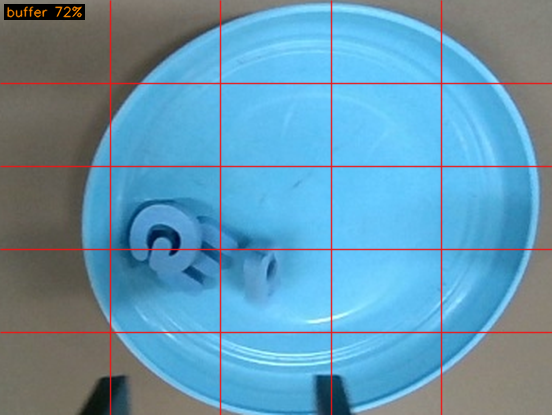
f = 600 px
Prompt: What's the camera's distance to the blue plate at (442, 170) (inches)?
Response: 10.4 inches.

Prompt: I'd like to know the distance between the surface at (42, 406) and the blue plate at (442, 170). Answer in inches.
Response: Close to 9.0 inches.

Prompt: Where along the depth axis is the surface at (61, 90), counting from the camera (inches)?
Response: Somewhere near 9.6 inches.

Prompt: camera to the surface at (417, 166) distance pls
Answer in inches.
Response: Its depth is about 10.4 inches.

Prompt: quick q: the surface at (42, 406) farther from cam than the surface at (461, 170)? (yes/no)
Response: Yes

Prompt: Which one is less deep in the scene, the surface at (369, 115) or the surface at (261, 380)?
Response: The nearer one is the surface at (369, 115).

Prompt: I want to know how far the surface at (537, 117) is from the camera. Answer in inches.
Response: About 10.5 inches from the camera.

